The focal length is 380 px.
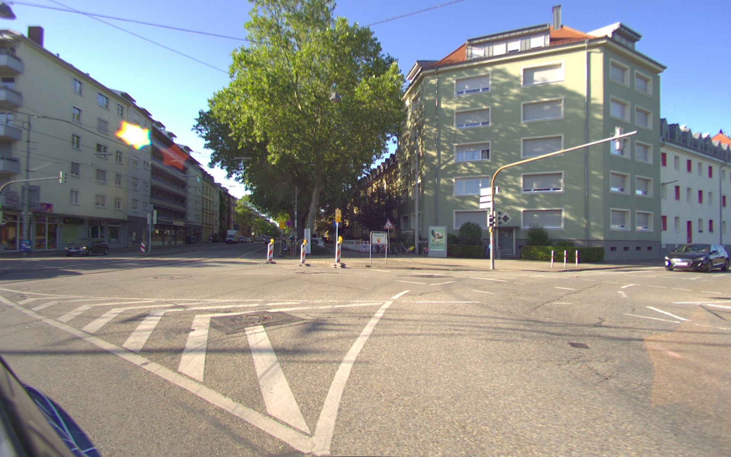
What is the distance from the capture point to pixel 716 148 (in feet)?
144

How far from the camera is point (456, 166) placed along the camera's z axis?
111 feet

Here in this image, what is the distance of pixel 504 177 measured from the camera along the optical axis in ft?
105

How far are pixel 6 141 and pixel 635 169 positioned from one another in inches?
2055

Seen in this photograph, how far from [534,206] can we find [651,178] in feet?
38.9

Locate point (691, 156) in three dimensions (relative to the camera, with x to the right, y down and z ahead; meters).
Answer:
(32.95, -6.83, 37.75)

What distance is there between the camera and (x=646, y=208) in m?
32.2

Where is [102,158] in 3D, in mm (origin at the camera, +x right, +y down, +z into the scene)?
(-28392, -7305, 41857)

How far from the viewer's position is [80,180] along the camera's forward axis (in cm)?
3847

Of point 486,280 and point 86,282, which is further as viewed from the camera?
point 486,280

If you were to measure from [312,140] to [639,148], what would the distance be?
27236mm

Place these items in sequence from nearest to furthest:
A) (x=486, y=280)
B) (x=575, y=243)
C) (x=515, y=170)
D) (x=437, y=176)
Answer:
(x=486, y=280) < (x=575, y=243) < (x=515, y=170) < (x=437, y=176)

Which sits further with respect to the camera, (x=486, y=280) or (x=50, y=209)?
(x=50, y=209)

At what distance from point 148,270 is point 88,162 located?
36.7m

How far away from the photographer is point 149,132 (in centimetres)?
5316

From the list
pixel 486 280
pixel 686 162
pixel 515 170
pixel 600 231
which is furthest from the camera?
pixel 686 162

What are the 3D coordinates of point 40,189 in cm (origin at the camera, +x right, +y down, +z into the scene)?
(-2510, -287, 2988)

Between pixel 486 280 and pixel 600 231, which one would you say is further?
pixel 600 231

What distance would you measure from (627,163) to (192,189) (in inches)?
2823

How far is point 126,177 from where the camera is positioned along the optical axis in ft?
153

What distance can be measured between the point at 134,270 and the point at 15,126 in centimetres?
3001

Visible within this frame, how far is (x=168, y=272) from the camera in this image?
1053 centimetres

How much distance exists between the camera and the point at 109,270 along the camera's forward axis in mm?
11105
